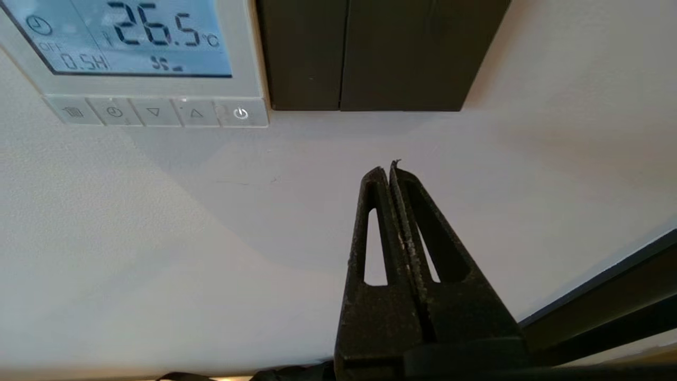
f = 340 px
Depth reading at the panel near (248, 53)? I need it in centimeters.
11.7
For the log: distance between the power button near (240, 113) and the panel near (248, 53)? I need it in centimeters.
2.8
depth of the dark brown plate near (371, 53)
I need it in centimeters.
12.5
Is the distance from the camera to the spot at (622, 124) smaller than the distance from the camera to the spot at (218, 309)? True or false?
True.
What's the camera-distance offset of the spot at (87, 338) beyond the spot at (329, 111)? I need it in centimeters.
25.3
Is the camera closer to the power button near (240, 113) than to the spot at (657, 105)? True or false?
True.
